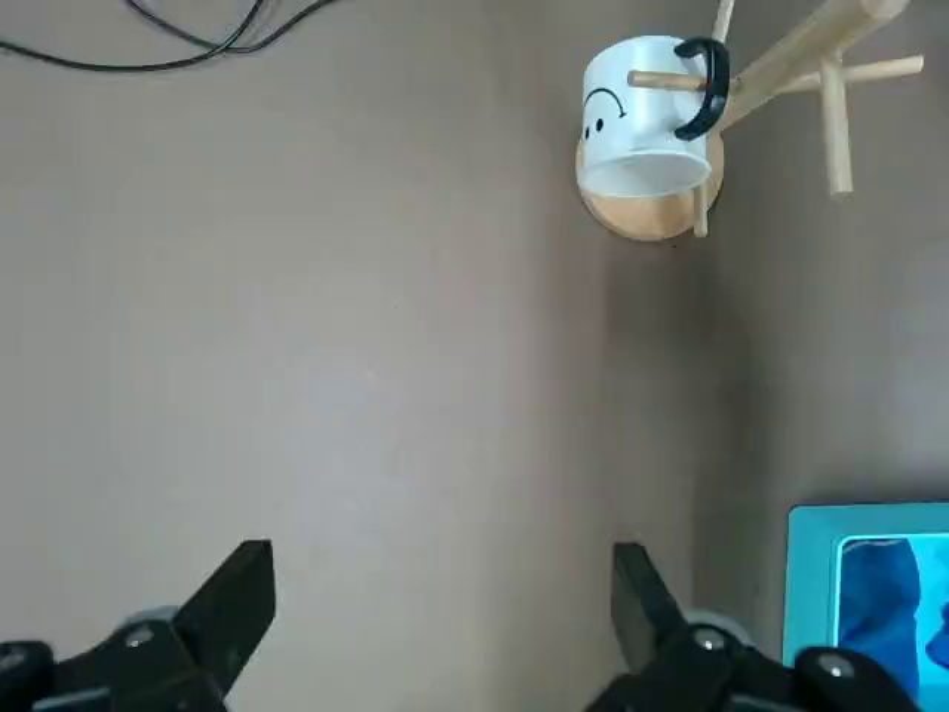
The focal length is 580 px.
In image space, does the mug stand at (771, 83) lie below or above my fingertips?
above
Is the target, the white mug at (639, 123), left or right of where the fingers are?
right
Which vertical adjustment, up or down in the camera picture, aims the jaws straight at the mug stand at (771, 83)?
up
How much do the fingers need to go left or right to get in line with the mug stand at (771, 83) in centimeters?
17.9 centimeters to the right
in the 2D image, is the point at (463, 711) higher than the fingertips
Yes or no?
no
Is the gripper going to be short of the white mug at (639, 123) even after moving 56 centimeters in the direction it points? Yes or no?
no
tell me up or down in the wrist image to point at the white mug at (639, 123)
up
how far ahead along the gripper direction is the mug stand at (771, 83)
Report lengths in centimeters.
about 21.0 centimeters
